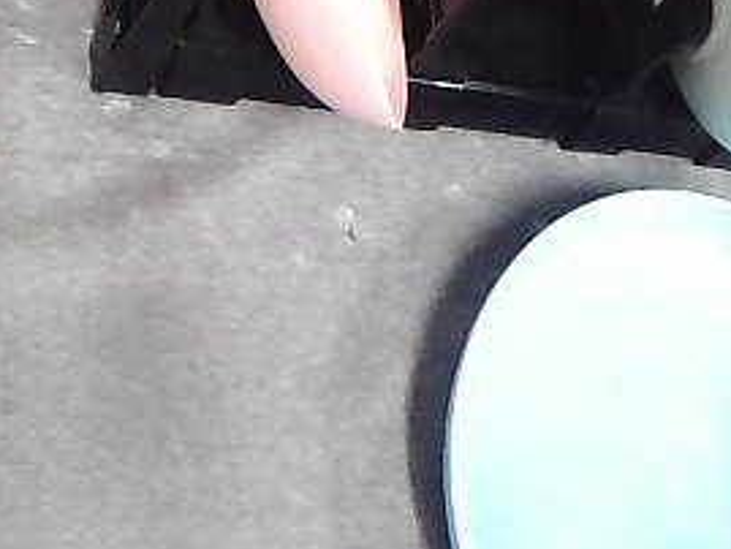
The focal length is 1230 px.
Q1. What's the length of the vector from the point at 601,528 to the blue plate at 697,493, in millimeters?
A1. 41

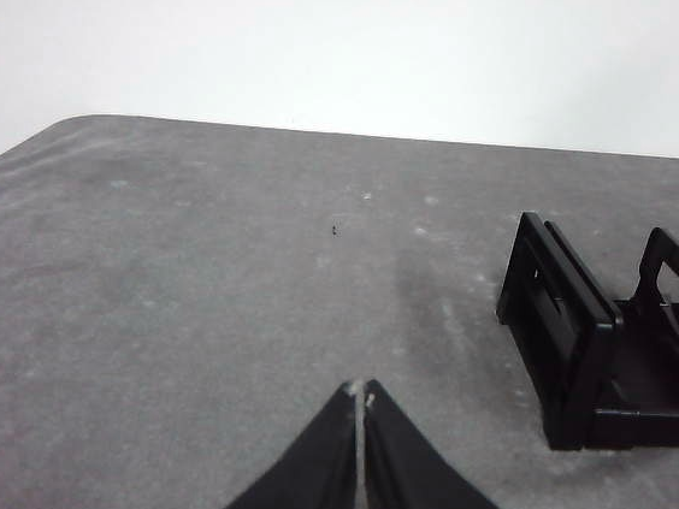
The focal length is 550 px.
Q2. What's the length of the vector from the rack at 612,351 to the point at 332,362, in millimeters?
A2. 151

